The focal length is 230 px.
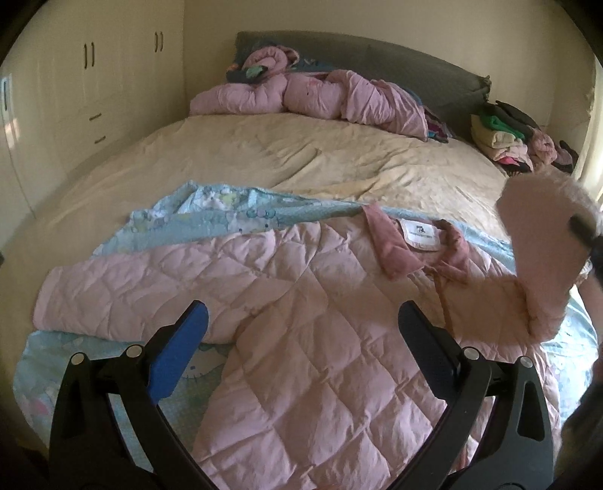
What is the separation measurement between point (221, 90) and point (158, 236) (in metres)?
1.059

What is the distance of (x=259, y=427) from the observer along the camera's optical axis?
164mm

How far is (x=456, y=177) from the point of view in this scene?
74.8cm

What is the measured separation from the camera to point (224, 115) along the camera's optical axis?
1.085 m

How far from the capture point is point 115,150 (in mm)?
1381

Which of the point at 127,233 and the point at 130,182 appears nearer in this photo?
the point at 127,233

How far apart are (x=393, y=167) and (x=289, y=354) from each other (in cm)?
67.6

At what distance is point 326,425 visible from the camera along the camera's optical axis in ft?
0.564

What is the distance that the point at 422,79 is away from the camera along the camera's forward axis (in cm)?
126.9

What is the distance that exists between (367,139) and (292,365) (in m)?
0.951

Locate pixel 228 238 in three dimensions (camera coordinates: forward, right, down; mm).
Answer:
(348, -113, -4)

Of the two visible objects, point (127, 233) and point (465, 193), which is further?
point (465, 193)

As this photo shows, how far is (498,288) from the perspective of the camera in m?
0.319

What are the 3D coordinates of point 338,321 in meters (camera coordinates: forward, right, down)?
(0.274, 0.046, 0.100)

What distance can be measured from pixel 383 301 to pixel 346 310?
58 millimetres

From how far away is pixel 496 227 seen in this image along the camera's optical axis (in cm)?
52.4

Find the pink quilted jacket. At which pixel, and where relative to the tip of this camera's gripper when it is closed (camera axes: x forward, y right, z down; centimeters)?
(301, 301), offset (15.6, 0.1, 4.2)

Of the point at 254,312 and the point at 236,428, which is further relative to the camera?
the point at 254,312
